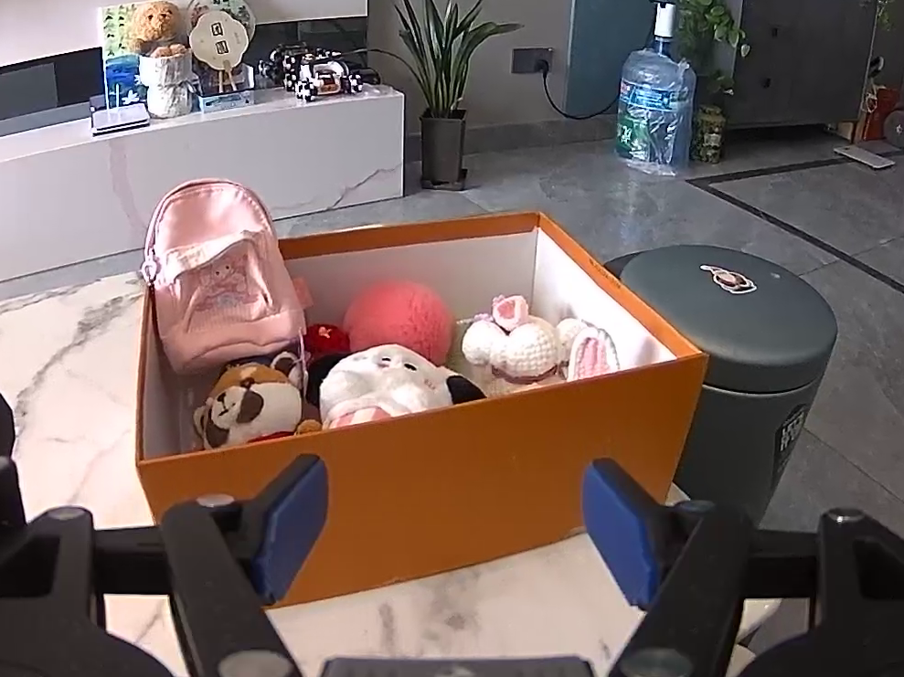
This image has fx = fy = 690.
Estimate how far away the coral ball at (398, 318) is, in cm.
49.7
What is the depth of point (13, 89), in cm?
152.1
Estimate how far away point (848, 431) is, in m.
1.133
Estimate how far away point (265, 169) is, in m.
1.729
